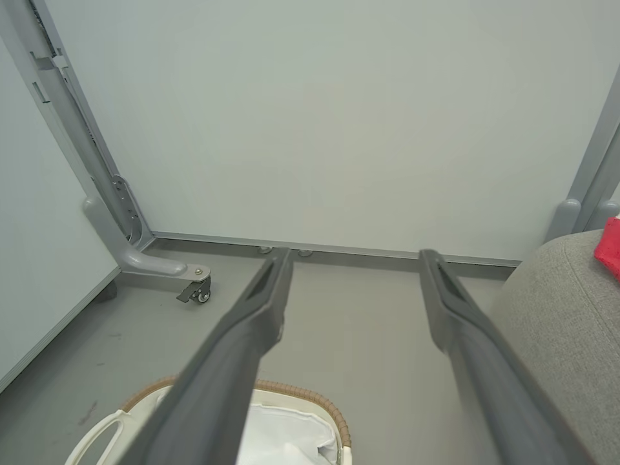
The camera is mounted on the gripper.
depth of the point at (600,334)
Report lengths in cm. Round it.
23 centimetres

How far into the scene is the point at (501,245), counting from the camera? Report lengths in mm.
626 millimetres

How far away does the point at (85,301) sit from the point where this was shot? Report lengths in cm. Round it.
69 centimetres

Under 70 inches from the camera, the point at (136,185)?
yes

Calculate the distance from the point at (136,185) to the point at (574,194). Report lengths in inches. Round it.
37 inches

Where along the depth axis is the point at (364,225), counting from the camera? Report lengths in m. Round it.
0.69 metres

